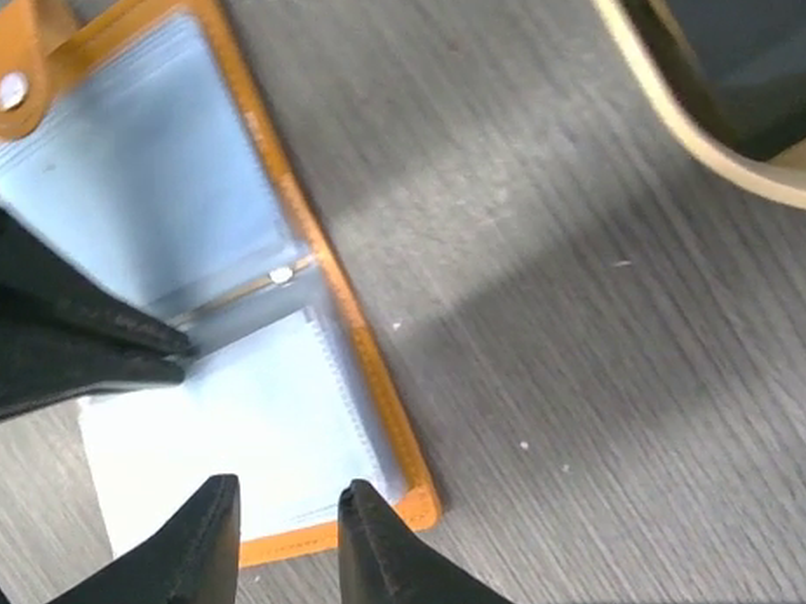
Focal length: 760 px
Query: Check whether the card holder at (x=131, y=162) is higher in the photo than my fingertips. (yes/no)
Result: yes
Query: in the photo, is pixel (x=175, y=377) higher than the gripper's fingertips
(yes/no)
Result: yes
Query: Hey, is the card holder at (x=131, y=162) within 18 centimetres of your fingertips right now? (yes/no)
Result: yes
